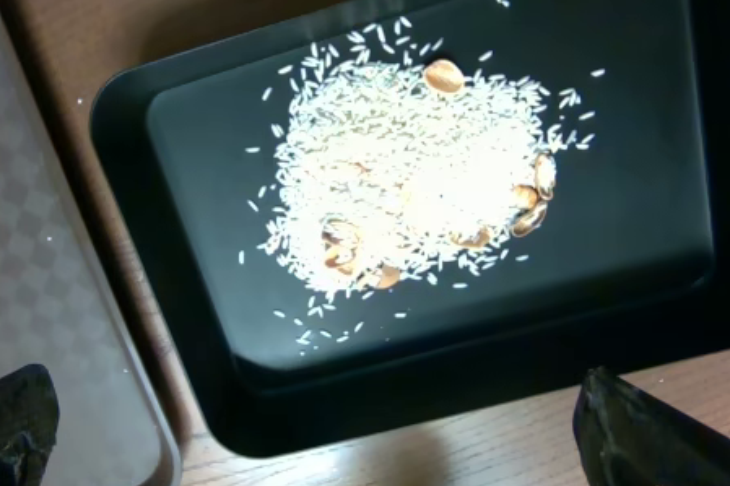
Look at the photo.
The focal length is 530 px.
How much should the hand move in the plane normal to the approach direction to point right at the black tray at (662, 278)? 175 mm right / 63 mm down
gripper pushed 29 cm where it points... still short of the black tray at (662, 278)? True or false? false
